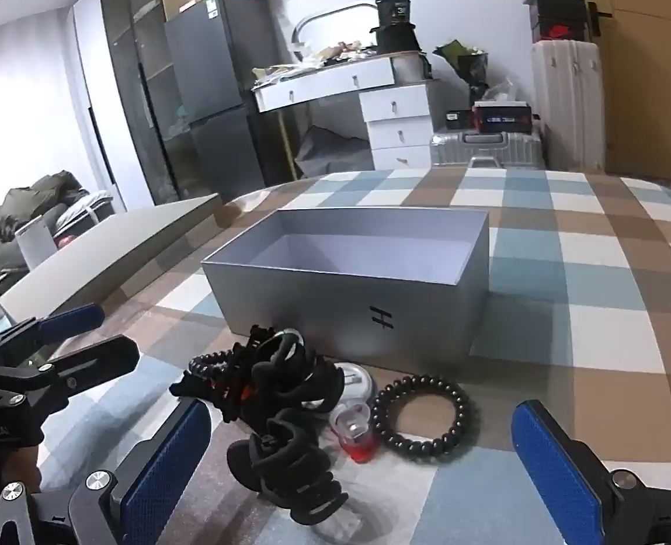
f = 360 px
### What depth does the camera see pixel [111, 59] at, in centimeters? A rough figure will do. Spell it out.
two hundred fourteen centimetres

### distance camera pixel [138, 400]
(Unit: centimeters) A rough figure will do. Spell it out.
twenty-three centimetres

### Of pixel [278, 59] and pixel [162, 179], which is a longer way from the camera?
pixel [162, 179]

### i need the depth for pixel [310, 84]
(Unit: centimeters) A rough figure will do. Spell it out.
one hundred seventy-two centimetres

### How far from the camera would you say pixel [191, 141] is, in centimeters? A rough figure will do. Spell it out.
two hundred thirty-five centimetres

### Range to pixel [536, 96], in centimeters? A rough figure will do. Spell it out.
one hundred forty-two centimetres

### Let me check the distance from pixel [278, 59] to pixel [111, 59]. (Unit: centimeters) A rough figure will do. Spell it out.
one hundred forty-eight centimetres

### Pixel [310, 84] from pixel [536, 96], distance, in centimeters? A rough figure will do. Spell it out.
one hundred sixteen centimetres

